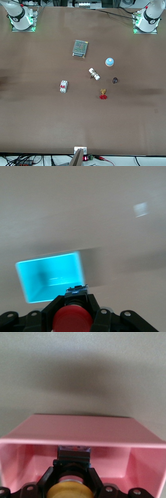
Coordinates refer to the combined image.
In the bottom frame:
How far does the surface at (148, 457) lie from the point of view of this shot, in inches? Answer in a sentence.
In this image, the depth of the surface at (148, 457) is roughly 6.4 inches.
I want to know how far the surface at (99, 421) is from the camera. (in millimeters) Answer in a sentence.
Relative to the camera, the surface at (99, 421) sits at a depth of 171 millimeters.
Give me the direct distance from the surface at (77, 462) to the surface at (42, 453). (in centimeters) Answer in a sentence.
The surface at (77, 462) and the surface at (42, 453) sit about 6.6 centimeters from each other.
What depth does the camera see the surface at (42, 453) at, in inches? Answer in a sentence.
The z-distance from the camera to the surface at (42, 453) is 7.9 inches.
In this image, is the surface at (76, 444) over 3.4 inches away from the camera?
yes
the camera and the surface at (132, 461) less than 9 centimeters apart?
no
